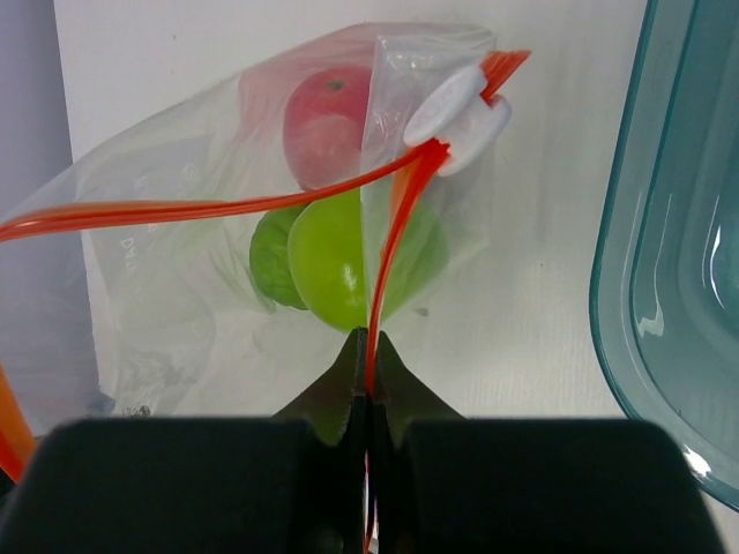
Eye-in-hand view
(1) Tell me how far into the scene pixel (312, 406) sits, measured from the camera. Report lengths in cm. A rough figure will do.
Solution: Its depth is about 8cm.
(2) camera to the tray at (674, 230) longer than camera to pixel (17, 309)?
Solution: nope
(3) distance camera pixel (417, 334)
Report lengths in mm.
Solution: About 315mm from the camera.
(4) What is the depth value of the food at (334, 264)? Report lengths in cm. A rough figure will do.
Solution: Maybe 20cm.
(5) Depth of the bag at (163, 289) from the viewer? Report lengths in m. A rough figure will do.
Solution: Approximately 0.48m.
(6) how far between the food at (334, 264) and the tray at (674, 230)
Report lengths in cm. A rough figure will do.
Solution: Somewhere around 17cm.
